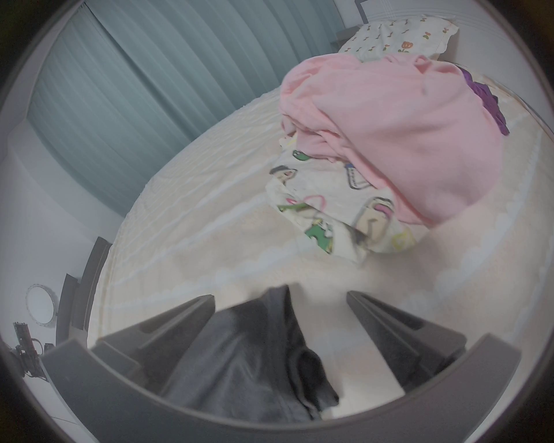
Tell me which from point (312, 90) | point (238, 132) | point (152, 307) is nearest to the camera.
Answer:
point (312, 90)

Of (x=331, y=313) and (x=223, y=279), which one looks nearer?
(x=331, y=313)

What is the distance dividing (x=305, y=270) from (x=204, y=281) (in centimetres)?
11.4

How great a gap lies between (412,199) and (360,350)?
9.6cm

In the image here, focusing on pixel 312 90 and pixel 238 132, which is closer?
pixel 312 90

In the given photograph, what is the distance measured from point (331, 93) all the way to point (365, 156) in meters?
0.062

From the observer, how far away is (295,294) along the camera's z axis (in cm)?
10.3

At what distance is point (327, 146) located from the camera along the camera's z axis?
122 millimetres

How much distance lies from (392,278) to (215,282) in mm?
155

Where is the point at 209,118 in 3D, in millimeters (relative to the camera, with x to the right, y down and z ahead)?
(-565, -873, 1045)

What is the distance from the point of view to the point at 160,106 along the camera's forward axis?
836 mm

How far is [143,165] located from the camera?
3.880ft

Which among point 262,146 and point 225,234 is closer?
point 225,234

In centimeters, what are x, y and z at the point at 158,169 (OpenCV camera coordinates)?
(-123.6, -55.1, 126.7)

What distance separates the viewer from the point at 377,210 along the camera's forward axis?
0.072m

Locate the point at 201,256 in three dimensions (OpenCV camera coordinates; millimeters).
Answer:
(-94, 44, 174)

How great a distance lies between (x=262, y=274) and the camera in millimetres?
125

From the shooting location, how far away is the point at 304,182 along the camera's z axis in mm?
115

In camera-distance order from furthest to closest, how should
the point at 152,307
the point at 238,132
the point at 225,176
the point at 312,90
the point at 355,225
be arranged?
the point at 238,132, the point at 225,176, the point at 152,307, the point at 312,90, the point at 355,225

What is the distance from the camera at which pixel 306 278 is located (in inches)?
4.20

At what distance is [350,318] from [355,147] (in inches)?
4.38

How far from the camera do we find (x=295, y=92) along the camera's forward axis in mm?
127

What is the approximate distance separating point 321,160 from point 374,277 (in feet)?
0.358
